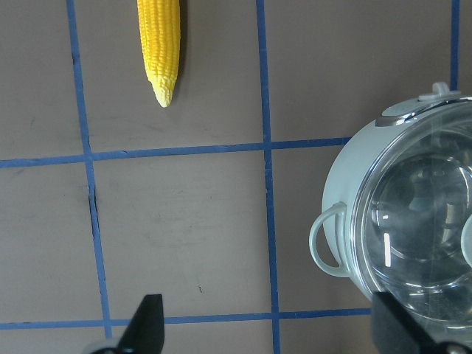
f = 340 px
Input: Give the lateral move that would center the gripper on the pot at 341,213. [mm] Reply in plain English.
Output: The sideways correction needed to align the end effector with the pot is 88 mm right.
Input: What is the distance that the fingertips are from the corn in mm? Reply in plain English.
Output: Distance from the fingertips to the corn: 331 mm.
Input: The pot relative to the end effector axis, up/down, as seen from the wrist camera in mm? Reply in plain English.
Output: According to the wrist camera, the pot sits relative to the claw's center line at 5 mm up.
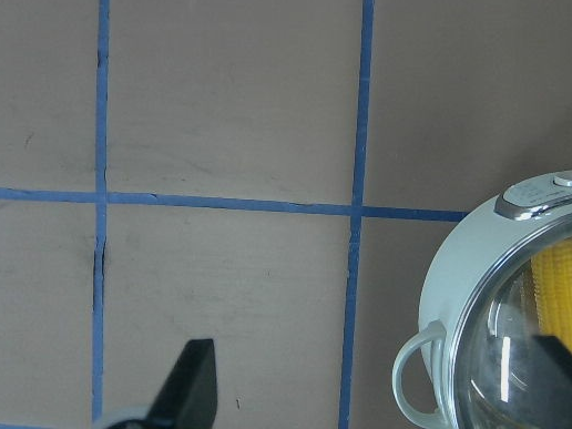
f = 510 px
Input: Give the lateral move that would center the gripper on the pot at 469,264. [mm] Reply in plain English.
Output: The sideways correction needed to align the end effector with the pot at 469,264 is 90 mm right.
